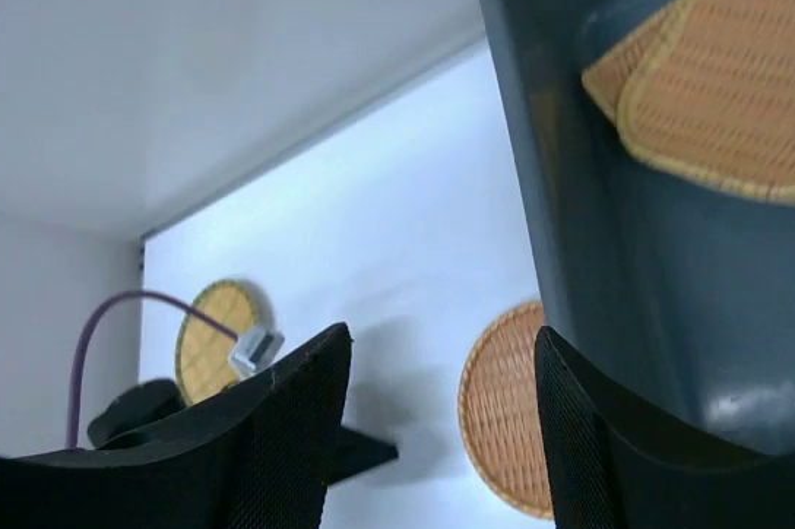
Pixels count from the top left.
Prompt: Would the gripper still be short of the tan woven plate near [497, 405] after advancing 40 centimetres in the direction it points? (Y/N)
Response: N

Prompt: Quick one: fingertip distance to the plastic bin near [760, 319]? A rough figure will do. Spell it out.
Response: Thirty-five centimetres

Prompt: For the next grasp on the tan woven plate near [497, 405], shift left or shift right?
Response: Right

